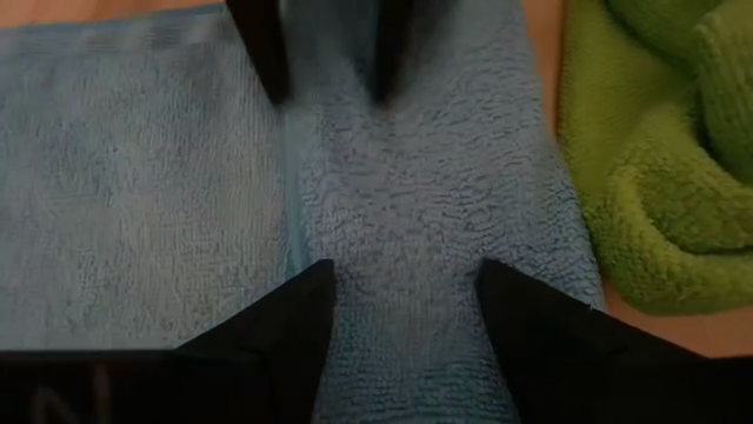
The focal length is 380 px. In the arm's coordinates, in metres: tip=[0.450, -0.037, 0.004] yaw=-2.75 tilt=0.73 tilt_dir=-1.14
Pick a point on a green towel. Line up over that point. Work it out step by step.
Green towel: pixel (659, 153)
Where the gripper would land: (414, 284)
Offset right in the picture ~ 0.061 m
Offset up in the picture ~ 0.027 m
Picture right, in the arm's axes = (cos(yaw), sin(yaw)) = (cos(-2.75), sin(-2.75)) = (-0.924, -0.382)
Picture up, in the arm's axes = (-sin(yaw), cos(yaw)) = (0.382, -0.924)
Move = offset right * picture right + offset up * picture up = 0.061 * (-0.924, -0.382) + 0.027 * (0.382, -0.924) = (-0.046, -0.048) m
Goal = tip + move = (0.450, -0.037) + (-0.046, -0.048) = (0.404, -0.085) m
Distance to move = sqrt((-0.046)**2 + (-0.048)**2) = 0.066 m
Lined up already (within 0.02 m)? 0.066 >= 0.02, so no
